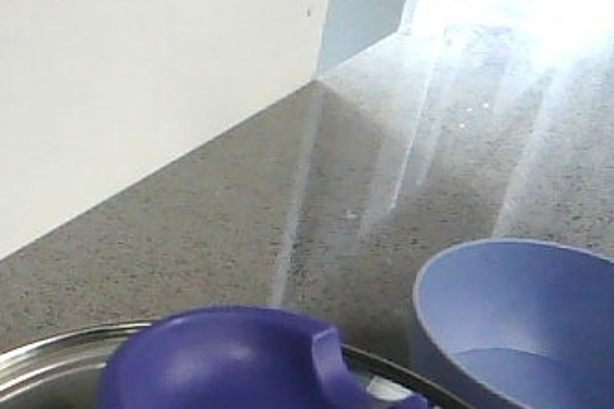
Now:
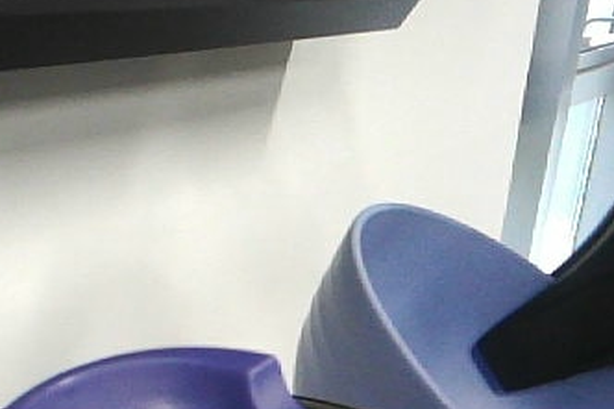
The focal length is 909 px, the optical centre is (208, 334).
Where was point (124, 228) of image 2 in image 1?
out of view
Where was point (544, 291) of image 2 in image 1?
moved
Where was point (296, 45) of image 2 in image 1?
out of view
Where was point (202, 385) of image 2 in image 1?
moved
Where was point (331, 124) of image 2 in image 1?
out of view
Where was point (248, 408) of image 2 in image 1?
moved
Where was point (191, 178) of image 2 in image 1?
out of view
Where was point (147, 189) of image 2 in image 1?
out of view
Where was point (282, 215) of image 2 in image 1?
out of view
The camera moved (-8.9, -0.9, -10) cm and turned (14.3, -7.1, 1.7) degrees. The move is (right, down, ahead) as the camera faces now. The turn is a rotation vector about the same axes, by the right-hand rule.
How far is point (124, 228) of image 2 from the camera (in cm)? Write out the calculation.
In image 1: out of view, so can't triangulate
Estimated depth ~ 43.1 cm
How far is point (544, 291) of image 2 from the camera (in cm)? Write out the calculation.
In image 1: it moved, so can't triangulate
Estimated depth ~ 31.4 cm
